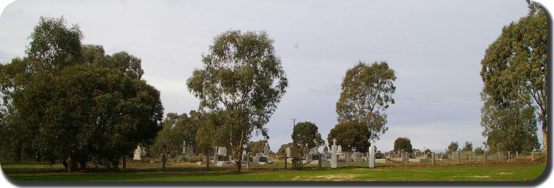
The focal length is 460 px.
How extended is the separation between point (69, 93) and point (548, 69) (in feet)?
75.3

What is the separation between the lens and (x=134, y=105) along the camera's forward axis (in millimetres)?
26812

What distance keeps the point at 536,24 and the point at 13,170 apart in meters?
32.4

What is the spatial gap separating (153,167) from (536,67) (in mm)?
26267

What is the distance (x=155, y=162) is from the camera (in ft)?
129

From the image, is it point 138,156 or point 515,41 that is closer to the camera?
point 515,41

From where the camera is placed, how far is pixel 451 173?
21.5m

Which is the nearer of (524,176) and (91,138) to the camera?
(524,176)

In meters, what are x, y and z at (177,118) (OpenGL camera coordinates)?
(-16.49, -4.12, -76.94)

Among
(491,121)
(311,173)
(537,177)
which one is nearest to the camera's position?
(537,177)

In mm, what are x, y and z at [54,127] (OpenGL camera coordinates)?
(-11516, -1713, -24047)

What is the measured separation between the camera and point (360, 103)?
54.8m

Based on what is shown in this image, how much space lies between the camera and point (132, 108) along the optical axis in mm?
26688

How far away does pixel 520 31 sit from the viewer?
99.8 ft

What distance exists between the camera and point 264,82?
3023cm

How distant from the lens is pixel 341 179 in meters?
18.9

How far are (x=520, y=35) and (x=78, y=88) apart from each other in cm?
2760

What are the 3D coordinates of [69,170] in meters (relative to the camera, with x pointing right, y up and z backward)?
(-12.36, -4.55, -27.61)

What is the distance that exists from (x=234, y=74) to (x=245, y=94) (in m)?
1.76

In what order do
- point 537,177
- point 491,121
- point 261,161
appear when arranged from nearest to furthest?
point 537,177, point 261,161, point 491,121

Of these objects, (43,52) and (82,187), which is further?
(43,52)

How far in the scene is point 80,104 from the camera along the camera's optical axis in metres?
25.0

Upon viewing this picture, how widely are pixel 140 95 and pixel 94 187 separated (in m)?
13.8
